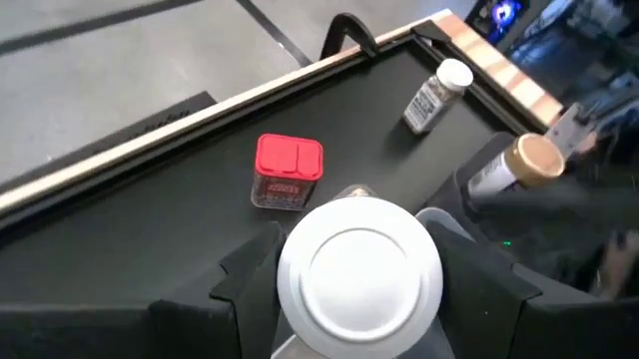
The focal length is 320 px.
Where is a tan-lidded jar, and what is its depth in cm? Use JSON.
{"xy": [529, 165], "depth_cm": 35.4}
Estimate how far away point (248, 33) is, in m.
1.717
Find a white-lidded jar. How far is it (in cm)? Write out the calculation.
Location: (442, 89)
Edges: (424, 85), (449, 106)
Size in pixels = sqrt((449 - 424)^2 + (106 - 85)^2) = 33 px
True size ≈ 4.5 cm
Depth = focal length * true size / size in pixels = 320 * 4.5 / 33 = 43.6 cm
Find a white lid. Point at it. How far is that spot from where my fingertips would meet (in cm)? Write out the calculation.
Where the fingertips would meet: at (352, 239), depth ≈ 11.0 cm
White lid: at (453, 71), depth ≈ 41.7 cm
Forward = object depth - fingertip depth = 41.7 - 11.0 = 30.7 cm
Right of the fingertips ≈ 16.1 cm
Down from the fingertips ≈ -16.4 cm
Distance = sqrt(forward^2 + right^2 + down^2) = sqrt(30.7^2 + 16.1^2 + (-16.4)^2) = 38.3 cm
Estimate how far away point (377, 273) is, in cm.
8.3
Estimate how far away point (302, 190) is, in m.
0.342
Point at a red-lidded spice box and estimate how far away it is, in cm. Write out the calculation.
Location: (290, 156)
Edges: (255, 169), (320, 177)
Size in pixels = sqrt((320 - 255)^2 + (177 - 169)^2) = 65 px
True size ≈ 6.4 cm
Depth = focal length * true size / size in pixels = 320 * 6.4 / 65 = 31.5 cm
